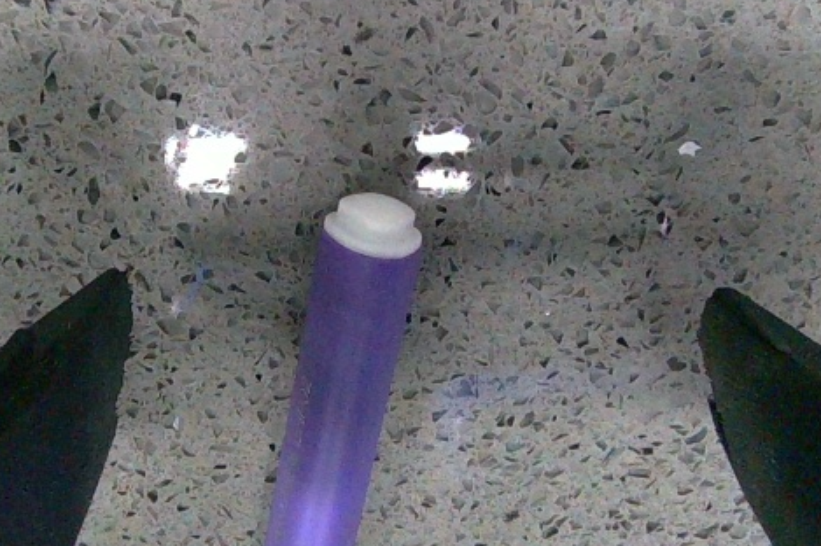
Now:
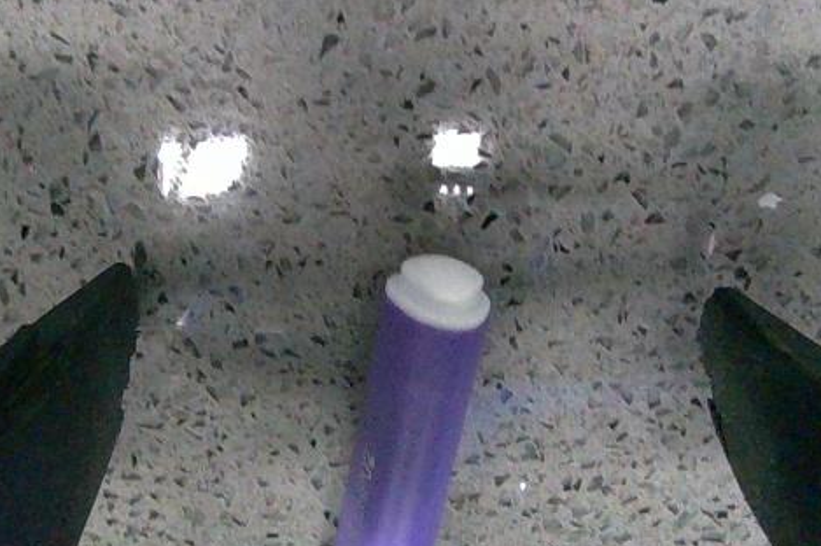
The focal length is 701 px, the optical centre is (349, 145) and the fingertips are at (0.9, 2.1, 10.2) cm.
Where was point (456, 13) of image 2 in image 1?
out of view
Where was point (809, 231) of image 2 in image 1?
[726, 178]
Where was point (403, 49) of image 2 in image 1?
out of view
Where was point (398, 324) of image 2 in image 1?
[333, 255]
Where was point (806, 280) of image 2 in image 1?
[723, 226]
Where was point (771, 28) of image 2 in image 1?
out of view
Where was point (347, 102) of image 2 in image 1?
[289, 47]
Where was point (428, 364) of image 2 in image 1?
[360, 292]
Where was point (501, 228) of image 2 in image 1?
[435, 169]
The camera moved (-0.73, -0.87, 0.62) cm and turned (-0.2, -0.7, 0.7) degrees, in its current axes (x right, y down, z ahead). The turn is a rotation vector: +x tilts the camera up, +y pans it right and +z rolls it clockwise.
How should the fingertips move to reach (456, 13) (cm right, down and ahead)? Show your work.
In image 1: out of view, so can't triangulate
Estimated depth ~ 9.3 cm
Right of the camera = (x - centre x) * depth / focal length = (456 - 349) * 9.3 / 701 = 1.4 cm
Down from the camera = (y - centre y) * depth / focal length = (13 - 145) * 9.3 / 701 = -1.8 cm
From the fingertips = (right, down, depth) - fingertips = (1.4, -1.8, 9.3) - (0.9, 2.1, 10.2) = (0.5, -3.9, -0.9) cm
Is that point where the fingertips would close? no
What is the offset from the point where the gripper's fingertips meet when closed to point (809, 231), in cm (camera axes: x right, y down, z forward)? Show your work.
In image 1: (726, 178)
Lens distortion: small
With the camera's turn undone = (726, 178) rotated by (0.2, 0.7, -0.7) degrees = (737, 171)
Disparity in x = 737 - 809 = -72 px
Pixels from centre = 737 - 349 = 388 px
Depth = (focal length * move right - pixels from centre * move ahead) / disparity = (701 * (-0.73) - 388 * 0.62) / (-72) = (-511.73 - 240.56) / (-72) = -752.29 / (-72) = 10.4 cm
Right of the camera = (x - centre x) * depth / focal length = (809 - 349) * 10.4 / 701 = 6.8 cm
Down from the camera = (y - centre y) * depth / focal length = (231 - 145) * 10.4 / 701 = 1.3 cm
From the fingertips = (right, down, depth) - fingertips = (6.8, 1.3, 10.4) - (0.9, 2.1, 10.2) = (5.9, -0.8, 0.2) cm
Is that point where the fingertips would close? no
